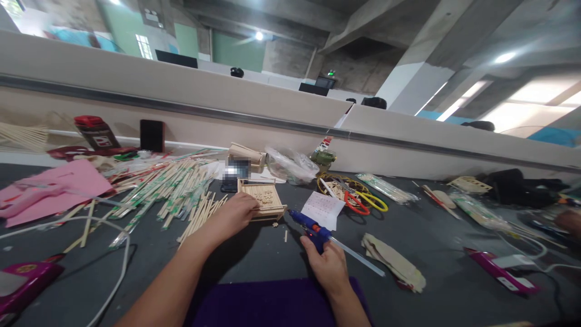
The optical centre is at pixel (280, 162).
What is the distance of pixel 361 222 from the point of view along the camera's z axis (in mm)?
465

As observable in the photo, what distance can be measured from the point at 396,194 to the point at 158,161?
990 millimetres

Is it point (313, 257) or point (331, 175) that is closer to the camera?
point (313, 257)

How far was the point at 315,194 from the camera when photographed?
466 millimetres

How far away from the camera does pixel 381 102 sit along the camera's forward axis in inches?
41.64

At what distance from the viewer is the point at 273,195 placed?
0.423 metres

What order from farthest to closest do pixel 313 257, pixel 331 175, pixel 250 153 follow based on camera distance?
pixel 331 175
pixel 250 153
pixel 313 257

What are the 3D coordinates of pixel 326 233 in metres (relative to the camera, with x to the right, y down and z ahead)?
(0.082, 0.168, 0.254)

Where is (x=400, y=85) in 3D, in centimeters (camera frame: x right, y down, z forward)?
(152.0, -129.9, 181.8)

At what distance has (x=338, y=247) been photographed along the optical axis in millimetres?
260

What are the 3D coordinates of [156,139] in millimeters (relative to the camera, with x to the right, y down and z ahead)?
(-487, -121, 565)

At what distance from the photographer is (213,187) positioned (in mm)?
479

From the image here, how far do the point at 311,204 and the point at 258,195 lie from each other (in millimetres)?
188

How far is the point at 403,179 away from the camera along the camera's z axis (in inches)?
34.30

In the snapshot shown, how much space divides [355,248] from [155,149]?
0.809 metres

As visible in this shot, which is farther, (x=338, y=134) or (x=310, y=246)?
(x=338, y=134)

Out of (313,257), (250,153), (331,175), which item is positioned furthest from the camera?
(331,175)

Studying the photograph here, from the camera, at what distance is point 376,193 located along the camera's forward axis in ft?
2.066

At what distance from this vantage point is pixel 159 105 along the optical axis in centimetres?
45.3

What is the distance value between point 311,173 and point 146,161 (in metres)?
0.615

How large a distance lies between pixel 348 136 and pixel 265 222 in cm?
50.7

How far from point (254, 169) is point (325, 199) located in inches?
12.15

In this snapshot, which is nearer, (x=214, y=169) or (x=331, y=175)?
(x=214, y=169)
